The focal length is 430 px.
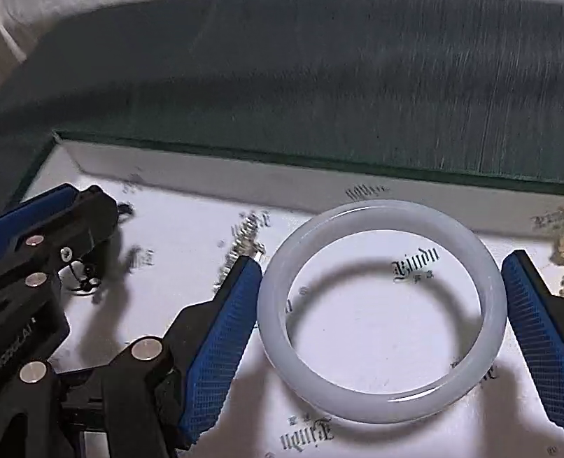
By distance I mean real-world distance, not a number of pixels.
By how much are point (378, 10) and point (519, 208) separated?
0.647 feet

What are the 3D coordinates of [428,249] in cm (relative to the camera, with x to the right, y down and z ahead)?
(5.6, 0.9, 15.8)

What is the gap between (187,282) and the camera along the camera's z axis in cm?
18.3

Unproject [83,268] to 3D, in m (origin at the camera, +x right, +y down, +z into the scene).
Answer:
(-0.095, 0.022, 0.190)

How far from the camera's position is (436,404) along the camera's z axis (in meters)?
0.095

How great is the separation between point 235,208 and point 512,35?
0.201 metres

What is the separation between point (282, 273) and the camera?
0.126 m

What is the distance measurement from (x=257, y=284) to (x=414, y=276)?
0.065 metres

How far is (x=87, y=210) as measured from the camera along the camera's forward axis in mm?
169

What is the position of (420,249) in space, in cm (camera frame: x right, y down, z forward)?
(5.3, 0.9, 15.9)

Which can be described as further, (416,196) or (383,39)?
(383,39)

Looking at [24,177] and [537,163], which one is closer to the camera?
[537,163]

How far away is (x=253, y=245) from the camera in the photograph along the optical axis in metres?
0.181

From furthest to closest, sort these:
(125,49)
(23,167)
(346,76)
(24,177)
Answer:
(125,49) → (23,167) → (346,76) → (24,177)

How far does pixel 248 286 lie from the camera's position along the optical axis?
115mm

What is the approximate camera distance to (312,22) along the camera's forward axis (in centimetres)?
28.2

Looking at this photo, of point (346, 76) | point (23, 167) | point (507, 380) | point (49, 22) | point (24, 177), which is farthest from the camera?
point (49, 22)

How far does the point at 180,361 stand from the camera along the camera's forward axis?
0.083 meters

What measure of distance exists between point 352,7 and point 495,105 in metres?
0.140

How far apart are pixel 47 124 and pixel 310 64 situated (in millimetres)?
215

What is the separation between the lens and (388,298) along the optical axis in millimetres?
155

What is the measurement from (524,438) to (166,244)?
0.545 feet
